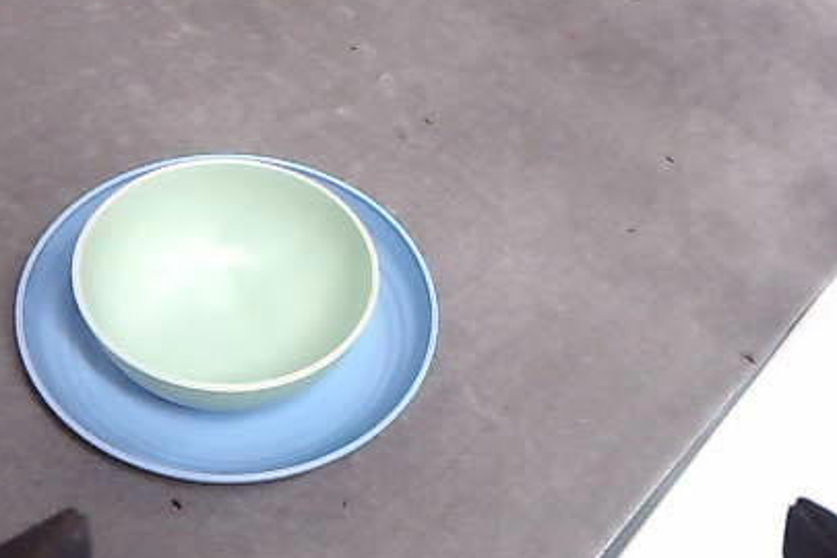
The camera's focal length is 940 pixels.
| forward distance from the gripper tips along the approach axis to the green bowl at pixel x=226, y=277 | 36.8 centimeters |
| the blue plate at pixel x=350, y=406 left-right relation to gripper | Left |
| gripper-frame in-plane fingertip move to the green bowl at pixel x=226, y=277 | Left: 11.5 centimeters; down: 9.0 centimeters |
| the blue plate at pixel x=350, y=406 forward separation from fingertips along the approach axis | 31.0 centimeters |
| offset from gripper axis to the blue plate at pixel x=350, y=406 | Left: 4.6 centimeters; down: 13.8 centimeters |
